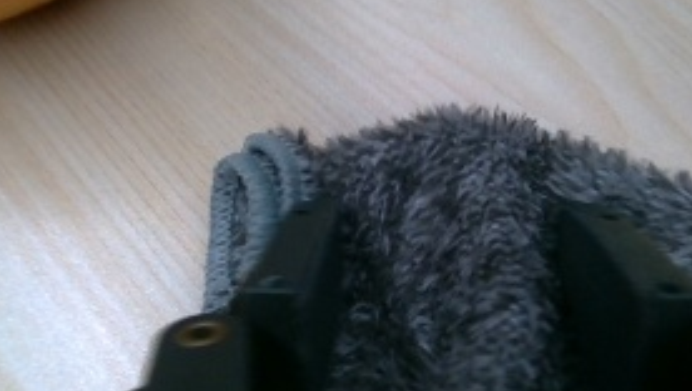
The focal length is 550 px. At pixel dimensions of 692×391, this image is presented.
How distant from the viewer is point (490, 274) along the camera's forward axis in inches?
3.30

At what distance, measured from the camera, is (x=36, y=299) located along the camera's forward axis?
11.6cm

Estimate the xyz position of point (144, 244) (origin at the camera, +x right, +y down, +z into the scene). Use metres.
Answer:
(-0.043, 0.010, 0.120)

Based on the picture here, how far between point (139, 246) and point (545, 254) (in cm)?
8.4

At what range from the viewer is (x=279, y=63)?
0.454ft

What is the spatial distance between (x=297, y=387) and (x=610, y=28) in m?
0.12

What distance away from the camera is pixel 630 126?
127 mm

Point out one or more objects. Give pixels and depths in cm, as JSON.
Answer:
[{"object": "grey cloth", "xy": [487, 231], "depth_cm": 9.1}]

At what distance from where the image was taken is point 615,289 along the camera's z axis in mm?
68

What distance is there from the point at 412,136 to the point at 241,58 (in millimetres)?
56

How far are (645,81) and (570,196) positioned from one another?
68mm

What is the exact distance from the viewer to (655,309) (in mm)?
61

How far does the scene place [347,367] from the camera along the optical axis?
8.5cm

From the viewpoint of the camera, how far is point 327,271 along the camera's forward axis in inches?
3.12

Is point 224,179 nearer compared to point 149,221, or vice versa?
point 224,179

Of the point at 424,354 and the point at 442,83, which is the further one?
the point at 442,83

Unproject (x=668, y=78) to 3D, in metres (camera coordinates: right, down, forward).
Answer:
(0.083, -0.030, 0.133)

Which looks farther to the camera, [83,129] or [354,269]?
[83,129]
